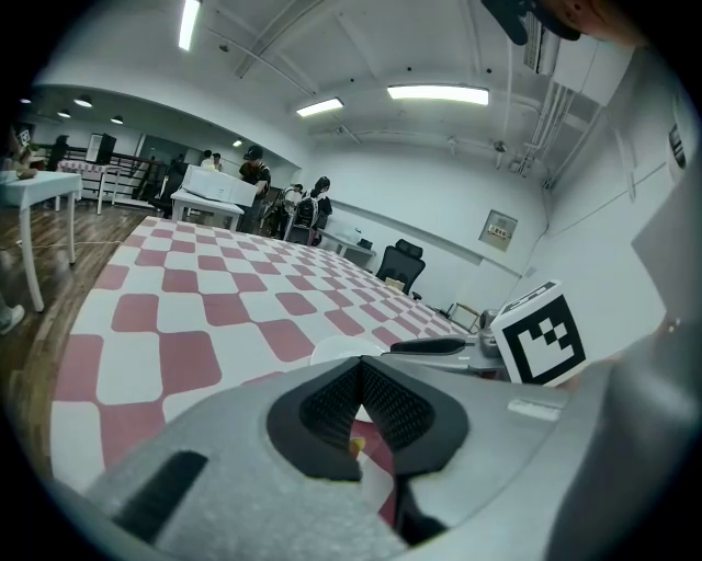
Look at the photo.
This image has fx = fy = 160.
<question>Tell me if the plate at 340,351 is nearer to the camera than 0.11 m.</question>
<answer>no</answer>
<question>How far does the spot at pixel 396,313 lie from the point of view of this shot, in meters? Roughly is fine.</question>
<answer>0.53 m</answer>
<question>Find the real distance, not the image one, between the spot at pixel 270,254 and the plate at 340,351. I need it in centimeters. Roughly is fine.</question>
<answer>44 cm</answer>
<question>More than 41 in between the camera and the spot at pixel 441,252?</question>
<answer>yes</answer>
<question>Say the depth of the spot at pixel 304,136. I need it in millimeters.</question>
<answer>3656 mm</answer>
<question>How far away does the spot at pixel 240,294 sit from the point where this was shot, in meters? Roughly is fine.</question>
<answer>0.28 m</answer>
